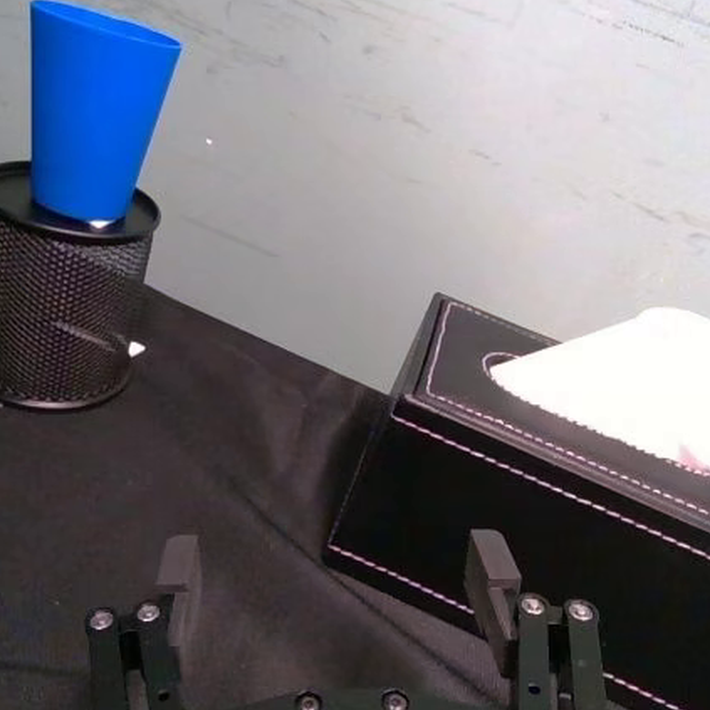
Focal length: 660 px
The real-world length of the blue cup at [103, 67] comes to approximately 9 cm.
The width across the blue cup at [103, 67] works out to 5 cm.
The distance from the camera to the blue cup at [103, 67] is 26 cm.
